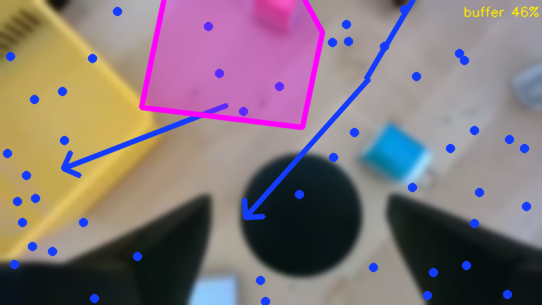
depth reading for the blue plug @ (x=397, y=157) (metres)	0.175
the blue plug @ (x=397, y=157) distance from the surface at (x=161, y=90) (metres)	0.176
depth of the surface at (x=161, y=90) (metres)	0.209
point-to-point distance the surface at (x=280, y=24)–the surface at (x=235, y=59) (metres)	0.043
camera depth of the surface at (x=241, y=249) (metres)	0.198
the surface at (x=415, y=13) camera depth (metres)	0.215
